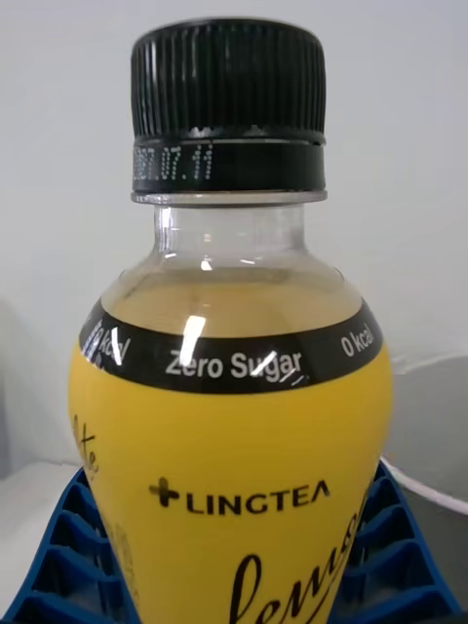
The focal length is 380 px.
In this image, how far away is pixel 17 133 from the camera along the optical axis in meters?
0.515

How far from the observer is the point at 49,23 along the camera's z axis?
0.439 m

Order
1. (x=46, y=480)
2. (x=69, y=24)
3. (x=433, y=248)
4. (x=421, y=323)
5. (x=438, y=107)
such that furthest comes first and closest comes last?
(x=46, y=480) > (x=69, y=24) > (x=421, y=323) > (x=433, y=248) > (x=438, y=107)

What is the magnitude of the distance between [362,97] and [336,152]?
4.6cm

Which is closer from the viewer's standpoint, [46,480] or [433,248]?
[433,248]

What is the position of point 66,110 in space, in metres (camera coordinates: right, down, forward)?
(-0.208, -0.253, 0.474)

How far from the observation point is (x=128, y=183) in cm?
47.1

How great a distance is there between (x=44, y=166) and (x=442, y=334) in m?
0.531

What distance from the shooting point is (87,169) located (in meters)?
0.495

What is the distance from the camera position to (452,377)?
0.352m

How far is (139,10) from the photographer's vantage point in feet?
1.267

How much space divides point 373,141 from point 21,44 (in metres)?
0.441

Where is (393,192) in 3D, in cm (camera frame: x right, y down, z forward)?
(13.9, -10.4, 33.0)

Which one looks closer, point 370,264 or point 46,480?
point 370,264

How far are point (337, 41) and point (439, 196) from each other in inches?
5.98

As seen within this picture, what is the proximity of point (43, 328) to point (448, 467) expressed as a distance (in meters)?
0.625

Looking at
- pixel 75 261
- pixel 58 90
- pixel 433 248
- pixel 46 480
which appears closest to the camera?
pixel 433 248

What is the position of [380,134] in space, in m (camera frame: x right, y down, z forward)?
(0.124, -0.150, 0.318)

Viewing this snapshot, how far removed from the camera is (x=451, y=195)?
0.310 m

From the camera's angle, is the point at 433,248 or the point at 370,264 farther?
the point at 370,264

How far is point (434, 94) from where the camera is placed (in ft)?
0.957

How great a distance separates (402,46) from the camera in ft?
0.955

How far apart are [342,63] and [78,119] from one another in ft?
1.078
